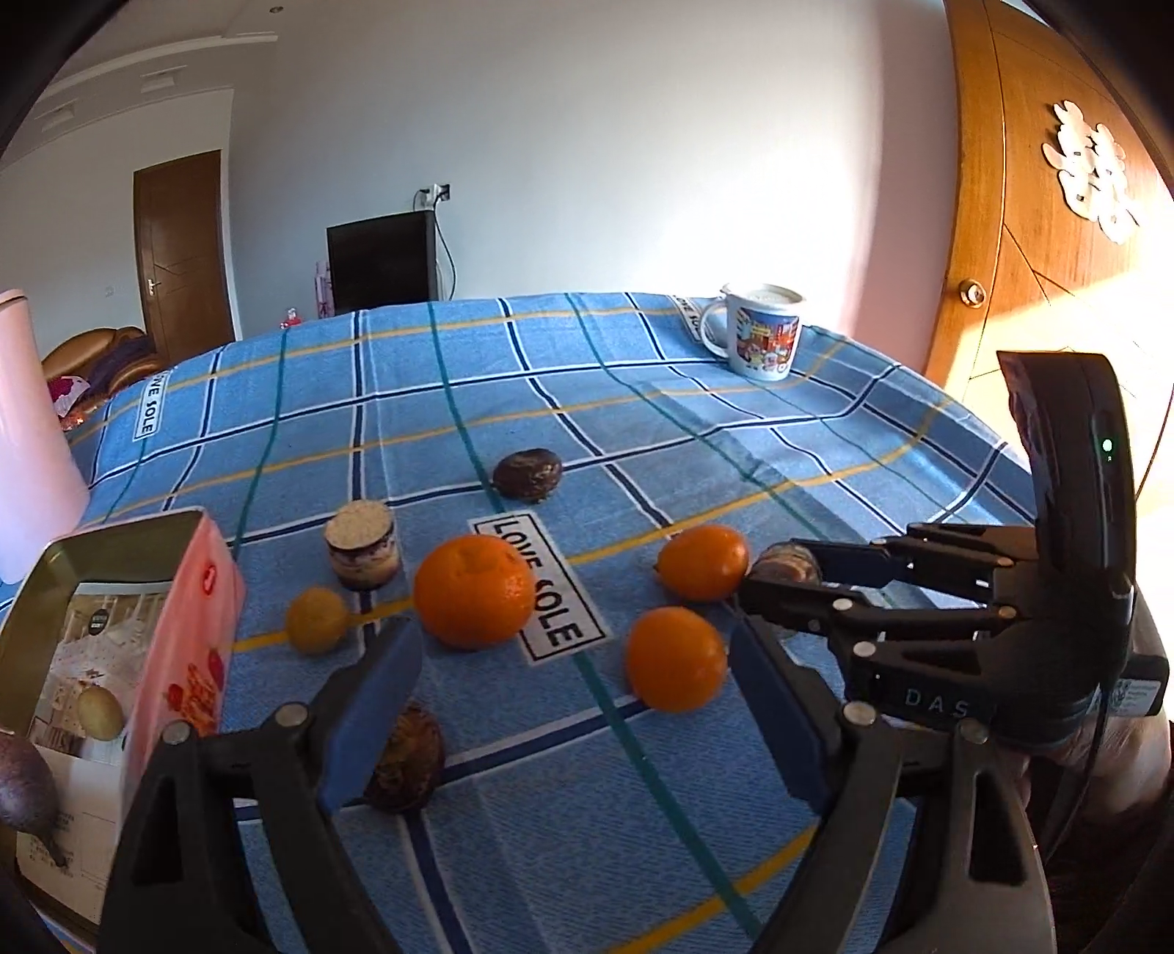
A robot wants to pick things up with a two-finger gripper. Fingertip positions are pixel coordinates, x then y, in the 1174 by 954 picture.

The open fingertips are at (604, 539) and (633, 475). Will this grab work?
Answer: No

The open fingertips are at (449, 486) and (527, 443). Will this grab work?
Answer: No

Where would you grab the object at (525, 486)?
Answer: [[475, 486], [579, 484]]

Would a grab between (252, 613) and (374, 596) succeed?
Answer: No

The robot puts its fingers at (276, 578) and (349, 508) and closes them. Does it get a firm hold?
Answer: No

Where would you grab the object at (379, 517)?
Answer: [[312, 575], [420, 539]]

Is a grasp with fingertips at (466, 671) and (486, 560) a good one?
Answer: Yes

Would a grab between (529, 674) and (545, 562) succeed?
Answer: No

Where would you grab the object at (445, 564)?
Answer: [[403, 589], [563, 619]]

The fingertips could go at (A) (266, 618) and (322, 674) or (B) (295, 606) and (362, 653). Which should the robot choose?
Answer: B

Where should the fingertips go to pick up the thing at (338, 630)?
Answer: [[273, 660], [372, 605]]

